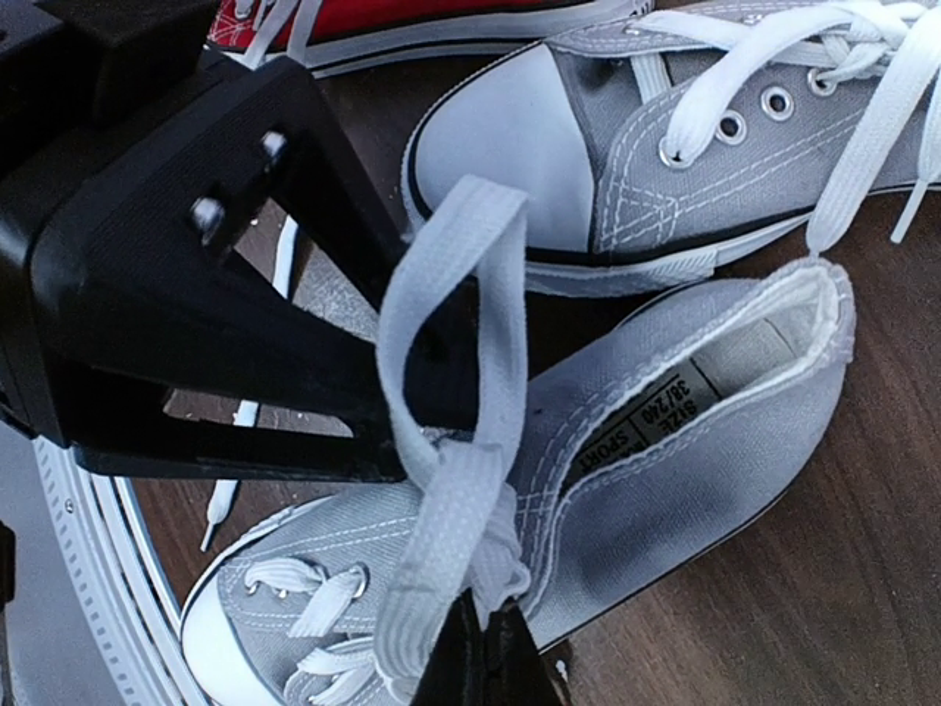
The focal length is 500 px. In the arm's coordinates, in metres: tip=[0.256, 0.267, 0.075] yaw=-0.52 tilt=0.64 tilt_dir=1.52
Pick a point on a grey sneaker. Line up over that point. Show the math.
Grey sneaker: pixel (671, 430)
Spot straight below the gripper: (549, 545)
Gap right in the image ≈ 0.038 m
Gap up in the image ≈ 0.037 m
Image right, in the arm's axes = (cos(yaw), sin(yaw)) = (cos(-0.52), sin(-0.52)) = (0.868, -0.497)
Image up, in the arm's axes = (-sin(yaw), cos(yaw)) = (0.497, 0.868)
Move = gap right × image right + gap up × image up = 0.038 × (0.868, -0.497) + 0.037 × (0.497, 0.868) = (0.051, 0.013) m
Target = tip + move = (0.256, 0.267) + (0.051, 0.013) = (0.307, 0.280) m
Distance to move = √(0.051² + 0.013²) = 0.053 m
Lined up before the move (within 0.02 m)? 0.053 ≥ 0.02, so no
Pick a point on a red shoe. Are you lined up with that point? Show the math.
Red shoe: pixel (331, 36)
Spot straight below the gripper: (549, 545)
Gap right in the image ≈ -0.071 m
Gap up in the image ≈ 0.193 m
Image right, in the arm's axes = (cos(yaw), sin(yaw)) = (cos(-0.52), sin(-0.52)) = (0.868, -0.497)
Image up, in the arm's axes = (-sin(yaw), cos(yaw)) = (0.497, 0.868)
Move = gap right × image right + gap up × image up = -0.071 × (0.868, -0.497) + 0.193 × (0.497, 0.868) = (0.034, 0.203) m
Target = tip + move = (0.256, 0.267) + (0.034, 0.203) = (0.290, 0.470) m
Distance to move = √(0.034² + 0.203²) = 0.206 m
Lined up (within 0.02 m)? 0.206 ≥ 0.02, so no
